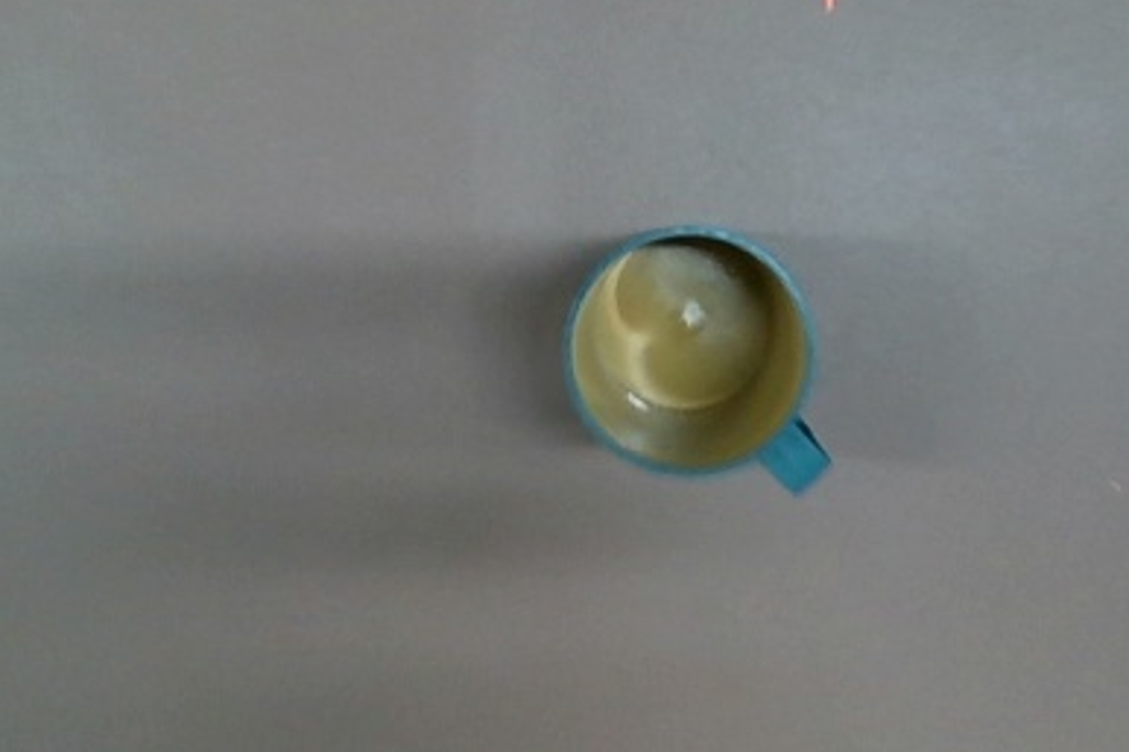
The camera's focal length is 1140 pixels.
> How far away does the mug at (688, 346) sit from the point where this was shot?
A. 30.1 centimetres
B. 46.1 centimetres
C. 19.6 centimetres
B
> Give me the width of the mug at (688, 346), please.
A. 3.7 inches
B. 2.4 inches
A
